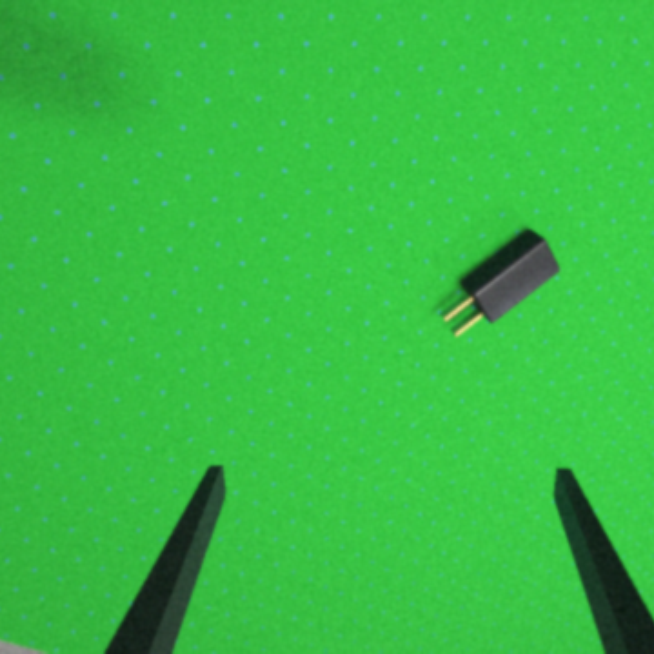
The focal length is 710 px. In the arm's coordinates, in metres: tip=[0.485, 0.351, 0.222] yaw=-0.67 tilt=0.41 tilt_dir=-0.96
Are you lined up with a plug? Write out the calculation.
Plug: pixel (505, 280)
Spot straight below the gripper: (211, 179)
Error right in the picture ≈ 0.138 m
Error up in the picture ≈ -0.065 m
Picture right, in the arm's axes = (cos(yaw), sin(yaw)) = (cos(-0.67), sin(-0.67)) = (0.784, -0.621)
Picture up, in the arm's axes = (-sin(yaw), cos(yaw)) = (0.621, 0.784)
Move = error right × picture right + error up × picture up = 0.138 × (0.784, -0.621) + (-0.065) × (0.621, 0.784) = (0.068, -0.137) m
Target = tip + move = (0.485, 0.351) + (0.068, -0.137) = (0.553, 0.214) m
Distance to move = √(0.068² + (-0.137)²) = 0.153 m
Lined up (within 0.02 m)? 0.153 ≥ 0.02, so no
